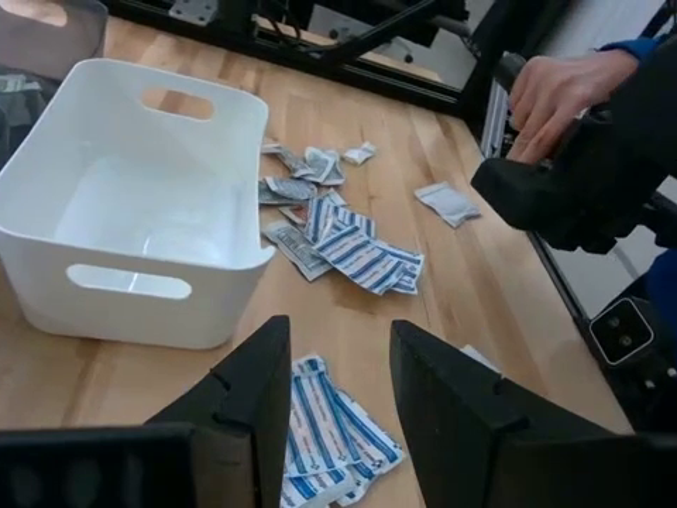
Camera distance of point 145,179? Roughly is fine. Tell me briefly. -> Maybe 36 cm.
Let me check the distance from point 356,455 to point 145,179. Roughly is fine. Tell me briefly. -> Around 26 cm.
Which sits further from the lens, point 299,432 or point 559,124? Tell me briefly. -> Looks like point 559,124.
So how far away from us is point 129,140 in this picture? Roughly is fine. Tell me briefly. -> It's about 35 cm away.
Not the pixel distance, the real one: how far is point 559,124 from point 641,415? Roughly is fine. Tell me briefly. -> Roughly 23 cm.
